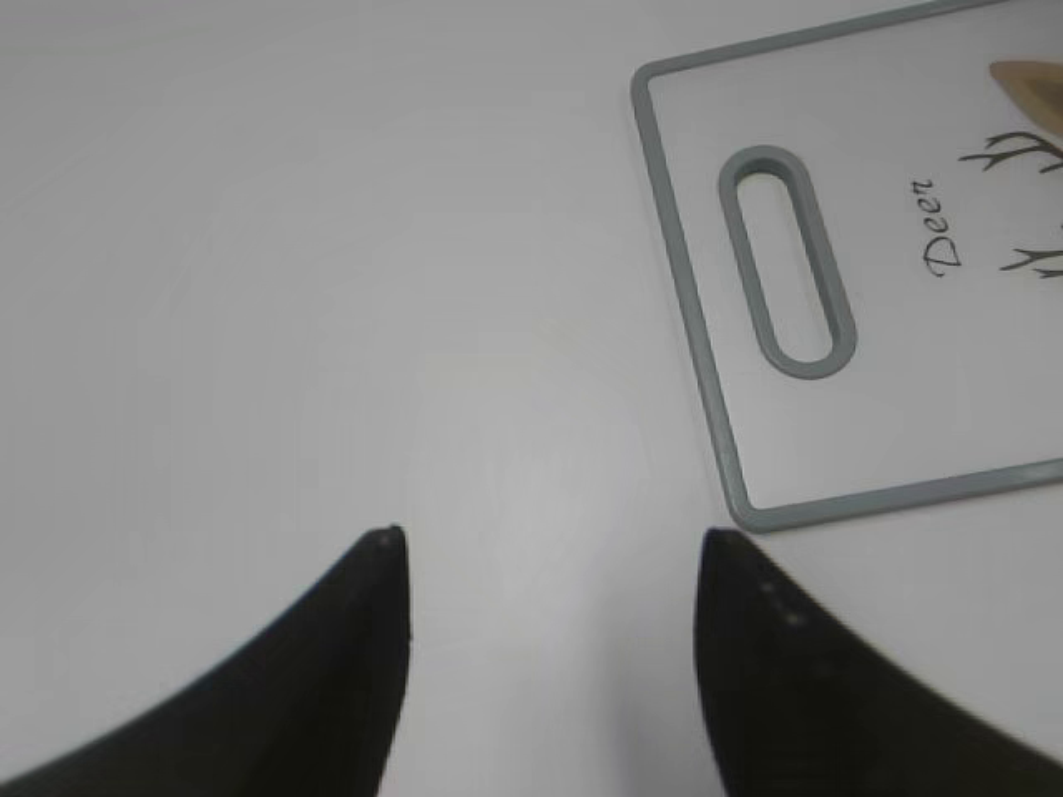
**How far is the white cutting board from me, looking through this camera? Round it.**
33 cm

